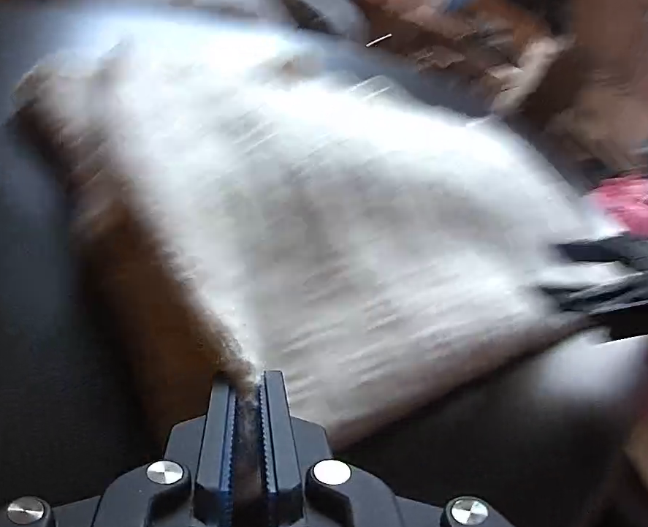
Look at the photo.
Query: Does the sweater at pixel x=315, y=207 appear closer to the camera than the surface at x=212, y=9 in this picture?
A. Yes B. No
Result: A
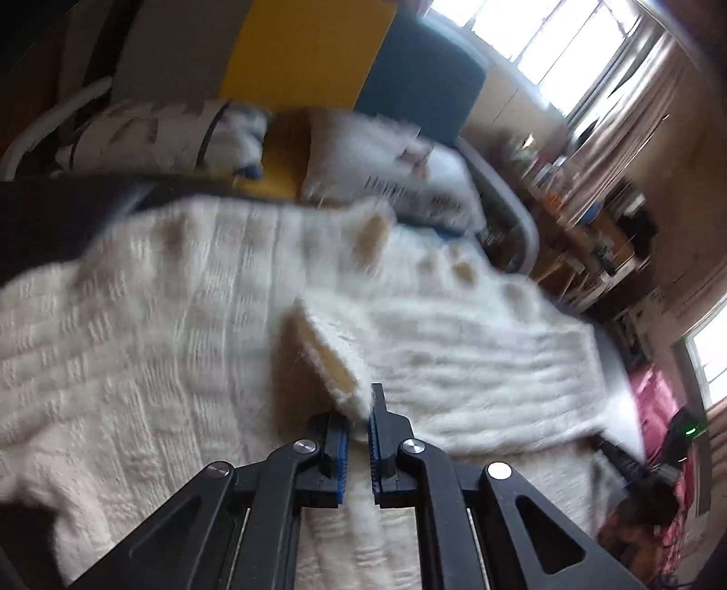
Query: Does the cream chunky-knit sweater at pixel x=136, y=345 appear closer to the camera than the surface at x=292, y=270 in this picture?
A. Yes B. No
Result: A
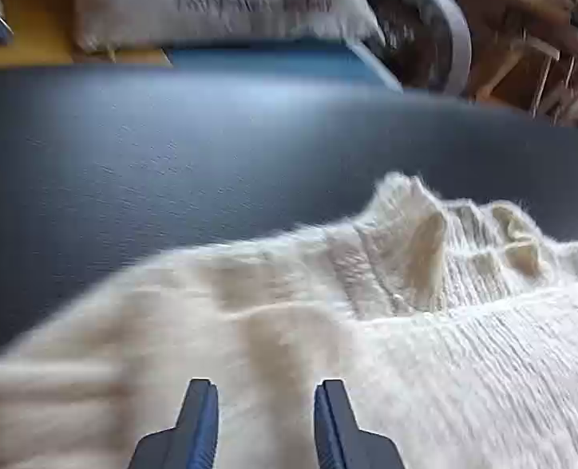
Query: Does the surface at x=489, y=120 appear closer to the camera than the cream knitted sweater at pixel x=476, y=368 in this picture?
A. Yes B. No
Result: B
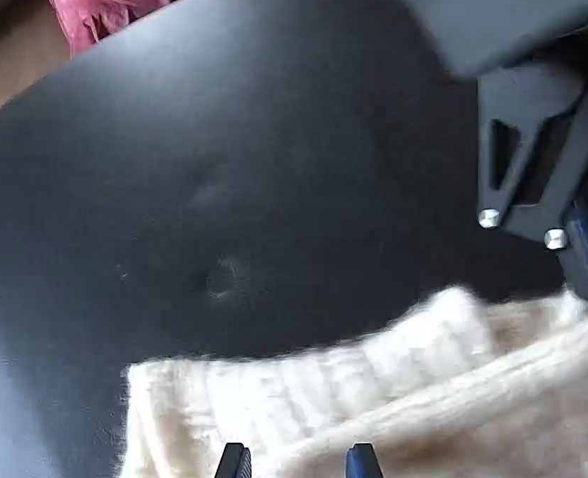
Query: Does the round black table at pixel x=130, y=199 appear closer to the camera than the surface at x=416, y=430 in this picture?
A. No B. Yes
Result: A
